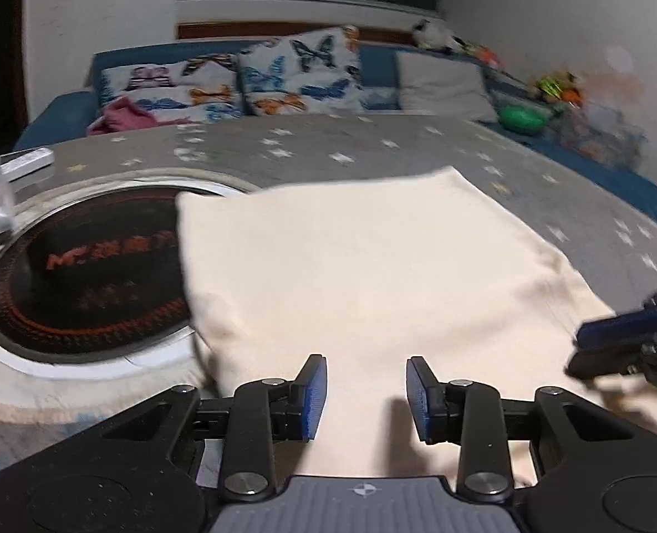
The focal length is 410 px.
I'm wondering how far the cream garment @ <365, 275> is from the round black hotplate @ <82, 275>. (Unit: centimetres)
20.4 cm.
Is the distance from the camera to the cream garment @ <365, 275> greater than the distance to the grey star-patterned table cover @ <309, 147>? (yes/no)
No.
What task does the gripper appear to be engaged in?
Handling or folding cream fabric
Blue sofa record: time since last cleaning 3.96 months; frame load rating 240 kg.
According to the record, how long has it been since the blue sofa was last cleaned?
The blue sofa was last cleaned 3.96 months ago.
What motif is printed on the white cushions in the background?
Colourful butterflies
please estimate depth for the spot at <515, 61>
(Unit: centimetres)
226.4 cm.
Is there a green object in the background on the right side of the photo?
Yes, there is.
Tell me the distance from the viewpoint to the round black hotplate @ <82, 275>. (Unit: centimetres)
26.3 cm.
